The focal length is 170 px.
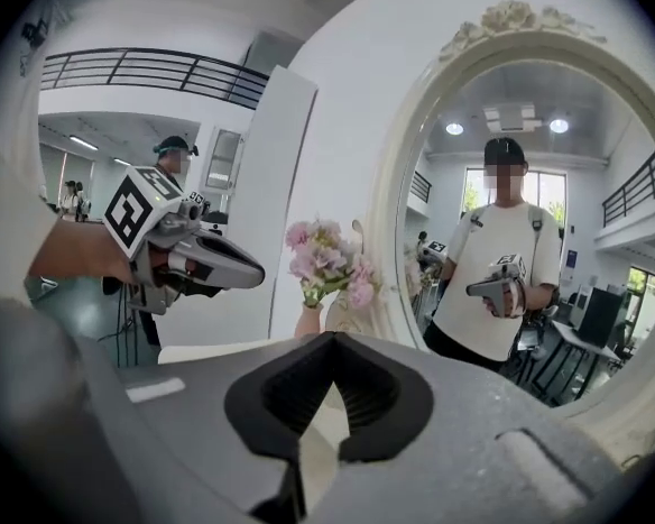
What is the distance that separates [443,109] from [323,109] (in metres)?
0.56

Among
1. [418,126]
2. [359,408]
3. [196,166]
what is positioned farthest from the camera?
[196,166]

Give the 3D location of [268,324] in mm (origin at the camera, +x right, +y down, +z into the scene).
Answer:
(-346, 371, 947)

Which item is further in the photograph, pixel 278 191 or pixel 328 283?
pixel 278 191

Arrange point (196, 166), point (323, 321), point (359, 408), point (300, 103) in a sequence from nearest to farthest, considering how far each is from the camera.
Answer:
point (359, 408) < point (323, 321) < point (300, 103) < point (196, 166)

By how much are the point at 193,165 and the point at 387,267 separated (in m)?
3.18

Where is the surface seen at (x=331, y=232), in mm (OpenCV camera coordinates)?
(6, -43, 248)

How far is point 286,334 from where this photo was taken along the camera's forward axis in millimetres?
789

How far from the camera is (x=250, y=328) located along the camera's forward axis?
0.89m

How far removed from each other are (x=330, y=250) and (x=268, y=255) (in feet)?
2.17

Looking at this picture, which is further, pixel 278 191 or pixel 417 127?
pixel 278 191

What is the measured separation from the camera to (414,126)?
22.6 centimetres

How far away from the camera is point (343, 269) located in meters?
0.24

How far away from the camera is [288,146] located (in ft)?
2.29

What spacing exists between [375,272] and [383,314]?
0.07m

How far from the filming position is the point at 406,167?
0.851 feet

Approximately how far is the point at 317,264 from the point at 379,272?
97mm

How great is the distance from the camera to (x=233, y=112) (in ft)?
6.64

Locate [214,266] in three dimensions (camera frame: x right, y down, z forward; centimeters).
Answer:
(-11.2, 0.6, 15.2)

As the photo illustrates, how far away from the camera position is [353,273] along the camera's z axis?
239mm

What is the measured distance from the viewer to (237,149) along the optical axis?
1.36m

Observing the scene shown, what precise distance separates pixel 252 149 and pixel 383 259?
0.73 m

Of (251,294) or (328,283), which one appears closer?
(328,283)
